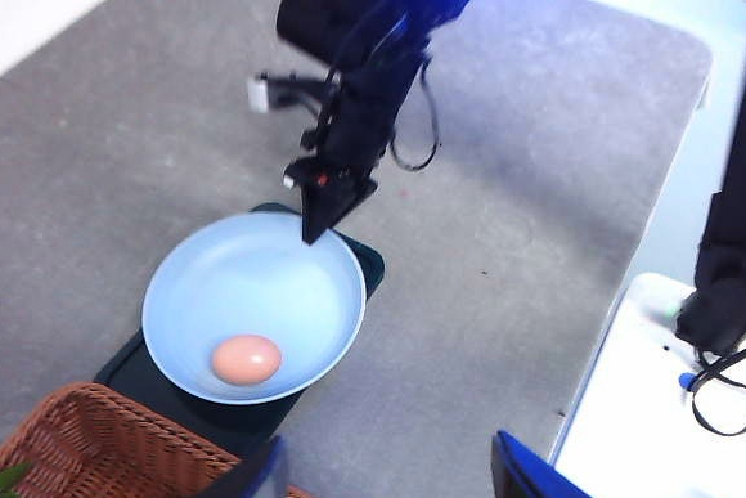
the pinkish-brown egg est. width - 59 mm
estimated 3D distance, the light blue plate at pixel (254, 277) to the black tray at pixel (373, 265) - 122 mm
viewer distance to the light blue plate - 592 mm
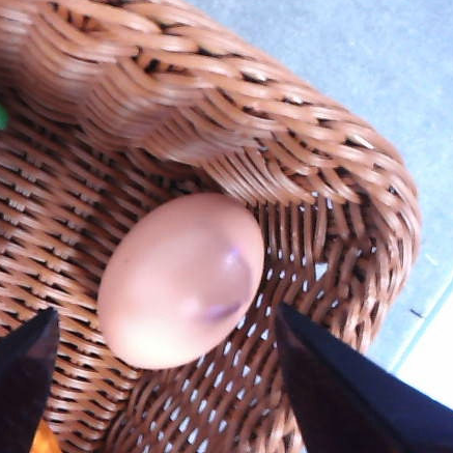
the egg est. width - 59 mm
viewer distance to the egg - 134 mm
